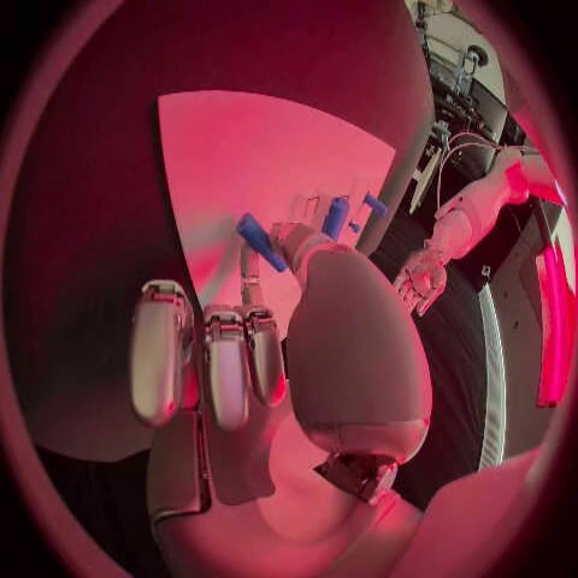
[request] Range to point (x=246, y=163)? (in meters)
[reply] 0.098 m
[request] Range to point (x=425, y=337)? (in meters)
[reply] 0.967 m
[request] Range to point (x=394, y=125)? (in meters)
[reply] 0.196 m
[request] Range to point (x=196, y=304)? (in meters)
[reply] 0.143 m
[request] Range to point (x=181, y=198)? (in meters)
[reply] 0.082 m
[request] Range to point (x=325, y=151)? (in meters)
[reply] 0.138 m
